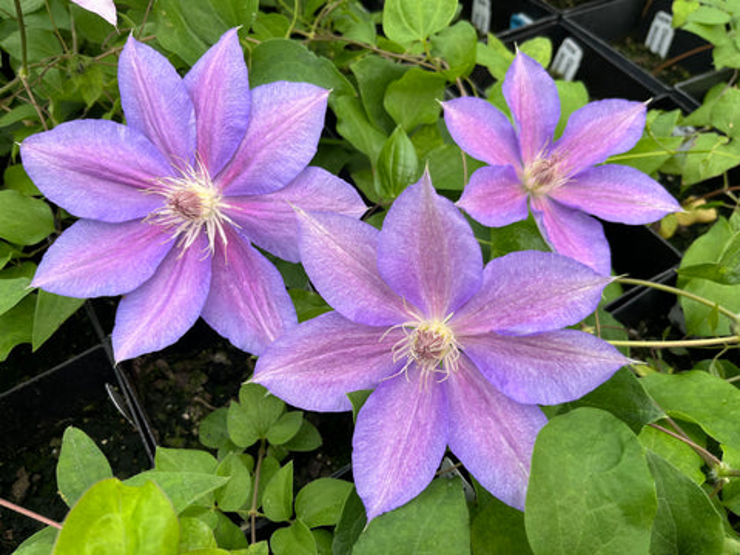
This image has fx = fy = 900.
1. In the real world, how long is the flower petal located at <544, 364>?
5.7 cm.
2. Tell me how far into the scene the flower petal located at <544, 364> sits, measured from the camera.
The camera is 32.2 cm from the flower petal located at <544, 364>.
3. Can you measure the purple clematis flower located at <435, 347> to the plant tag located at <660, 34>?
Estimated: 51.7 cm.
